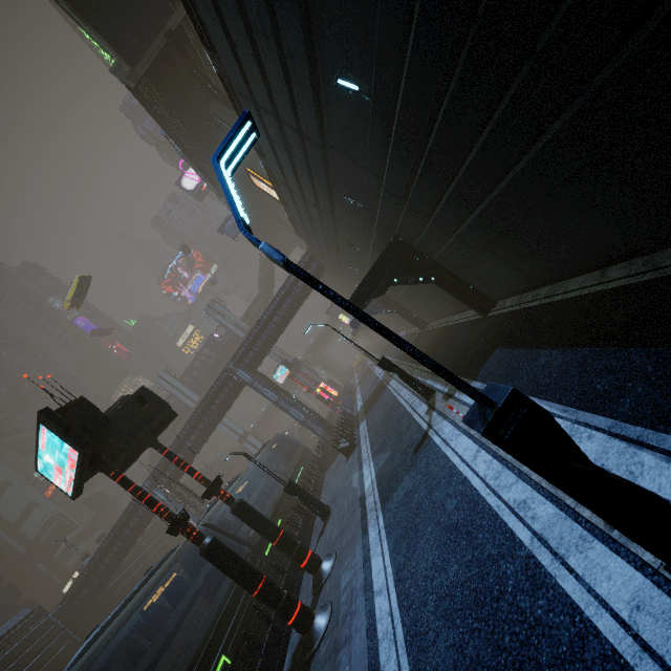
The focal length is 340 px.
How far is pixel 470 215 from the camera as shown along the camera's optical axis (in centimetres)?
956

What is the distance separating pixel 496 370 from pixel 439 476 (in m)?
3.36

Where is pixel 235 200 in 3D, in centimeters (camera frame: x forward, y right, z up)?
(294, -88, 118)

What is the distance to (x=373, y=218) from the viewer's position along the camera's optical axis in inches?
563

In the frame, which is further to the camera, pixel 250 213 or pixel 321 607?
pixel 250 213

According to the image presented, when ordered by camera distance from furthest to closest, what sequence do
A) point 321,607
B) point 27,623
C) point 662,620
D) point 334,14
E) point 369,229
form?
point 27,623 → point 369,229 → point 321,607 → point 334,14 → point 662,620

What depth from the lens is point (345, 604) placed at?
879 centimetres

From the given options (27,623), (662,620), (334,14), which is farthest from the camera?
(27,623)

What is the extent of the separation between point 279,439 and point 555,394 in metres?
28.4

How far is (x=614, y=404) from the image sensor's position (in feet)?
16.6

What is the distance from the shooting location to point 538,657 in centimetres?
378

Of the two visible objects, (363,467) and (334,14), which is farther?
(363,467)

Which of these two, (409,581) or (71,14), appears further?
(71,14)

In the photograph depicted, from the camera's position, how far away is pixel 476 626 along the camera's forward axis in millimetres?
4773

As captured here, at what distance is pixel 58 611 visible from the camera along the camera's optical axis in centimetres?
2992

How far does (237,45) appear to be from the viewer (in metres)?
8.89

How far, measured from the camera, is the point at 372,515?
434 inches

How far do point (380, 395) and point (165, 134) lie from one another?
90.6 feet

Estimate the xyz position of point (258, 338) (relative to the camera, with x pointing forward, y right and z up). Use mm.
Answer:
(31062, -7135, -243)

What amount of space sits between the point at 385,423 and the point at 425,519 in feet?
32.3

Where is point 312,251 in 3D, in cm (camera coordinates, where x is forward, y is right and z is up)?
(2881, -194, 725)

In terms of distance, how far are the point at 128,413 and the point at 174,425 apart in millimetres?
49965

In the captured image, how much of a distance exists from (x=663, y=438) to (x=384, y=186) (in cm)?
928
